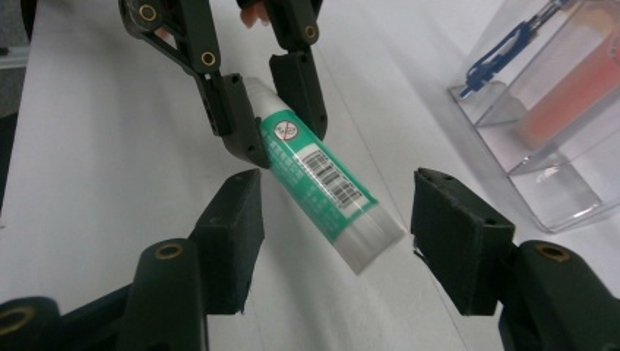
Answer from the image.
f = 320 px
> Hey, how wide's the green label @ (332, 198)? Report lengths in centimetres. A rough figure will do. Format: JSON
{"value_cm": 2}
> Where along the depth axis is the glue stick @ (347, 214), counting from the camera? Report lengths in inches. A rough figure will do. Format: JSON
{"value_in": 4}
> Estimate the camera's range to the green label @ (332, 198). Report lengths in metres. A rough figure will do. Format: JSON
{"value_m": 0.12}
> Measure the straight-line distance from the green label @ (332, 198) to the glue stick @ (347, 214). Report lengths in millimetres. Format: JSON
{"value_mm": 8}
